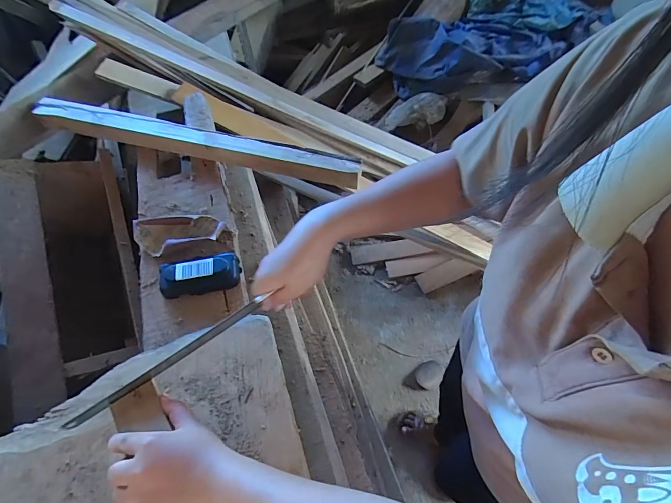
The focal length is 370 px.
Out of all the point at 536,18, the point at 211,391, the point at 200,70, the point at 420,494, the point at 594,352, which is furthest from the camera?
the point at 536,18

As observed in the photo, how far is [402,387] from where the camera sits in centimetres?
124.5

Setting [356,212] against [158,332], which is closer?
[356,212]

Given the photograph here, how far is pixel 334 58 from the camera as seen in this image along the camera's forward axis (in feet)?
5.651

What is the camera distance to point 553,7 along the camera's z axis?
1.350 meters

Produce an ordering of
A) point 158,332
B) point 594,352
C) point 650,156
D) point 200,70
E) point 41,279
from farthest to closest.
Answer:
point 200,70 > point 41,279 > point 158,332 > point 594,352 > point 650,156

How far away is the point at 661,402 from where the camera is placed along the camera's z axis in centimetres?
17.3

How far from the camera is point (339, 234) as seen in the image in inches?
14.50

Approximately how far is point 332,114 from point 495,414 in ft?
2.569

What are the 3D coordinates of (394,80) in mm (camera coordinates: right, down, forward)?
(251, -727, 1553)

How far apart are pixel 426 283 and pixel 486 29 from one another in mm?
947

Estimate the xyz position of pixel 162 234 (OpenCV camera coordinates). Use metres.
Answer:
(-0.265, -0.026, 0.557)

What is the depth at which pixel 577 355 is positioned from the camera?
239 millimetres

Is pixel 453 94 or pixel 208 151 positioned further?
pixel 453 94

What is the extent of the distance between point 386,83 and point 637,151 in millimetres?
1538

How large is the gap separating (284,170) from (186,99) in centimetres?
29.6

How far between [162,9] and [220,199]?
137.5 cm

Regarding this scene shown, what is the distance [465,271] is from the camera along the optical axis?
138.9 cm

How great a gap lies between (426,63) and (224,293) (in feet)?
4.180

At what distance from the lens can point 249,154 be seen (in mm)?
596

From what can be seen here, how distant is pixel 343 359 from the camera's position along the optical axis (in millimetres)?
813

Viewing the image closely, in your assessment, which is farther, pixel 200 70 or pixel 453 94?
pixel 453 94

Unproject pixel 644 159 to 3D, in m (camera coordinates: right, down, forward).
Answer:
(0.153, -0.046, 0.181)
